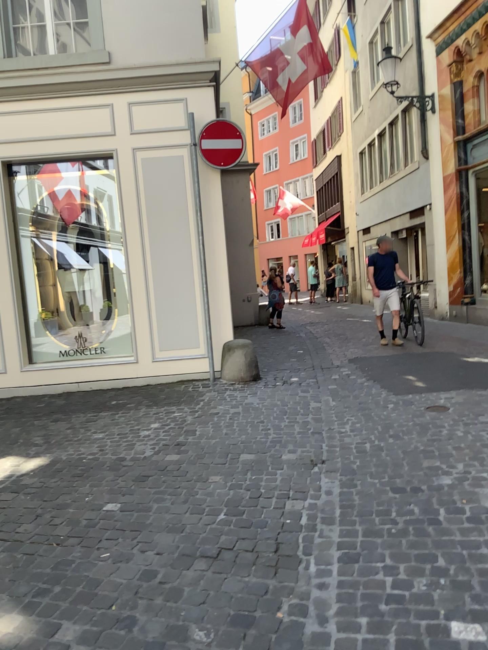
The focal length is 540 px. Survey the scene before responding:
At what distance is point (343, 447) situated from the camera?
12.8 feet

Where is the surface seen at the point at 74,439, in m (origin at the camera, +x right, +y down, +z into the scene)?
(-1.41, 0.96, 4.43)

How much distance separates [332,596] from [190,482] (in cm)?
143

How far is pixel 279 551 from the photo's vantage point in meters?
2.58

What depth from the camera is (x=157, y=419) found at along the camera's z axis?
481 cm

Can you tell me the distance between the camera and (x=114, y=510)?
310 centimetres

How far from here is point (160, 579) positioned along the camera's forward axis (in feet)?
7.86

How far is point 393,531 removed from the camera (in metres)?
2.66

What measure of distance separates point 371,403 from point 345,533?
2.32 m

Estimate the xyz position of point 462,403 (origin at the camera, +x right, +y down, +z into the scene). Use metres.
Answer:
(1.82, 0.68, 4.50)

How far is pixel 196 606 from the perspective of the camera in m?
2.19

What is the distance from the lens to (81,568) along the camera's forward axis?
8.24 ft

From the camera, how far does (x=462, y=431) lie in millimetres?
3875

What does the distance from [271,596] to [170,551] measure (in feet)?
2.04

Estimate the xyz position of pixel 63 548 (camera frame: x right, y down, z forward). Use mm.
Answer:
(-913, 1135, 2707)

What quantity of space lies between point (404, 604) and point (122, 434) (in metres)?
2.87

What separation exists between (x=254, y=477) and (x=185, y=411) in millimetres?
1659
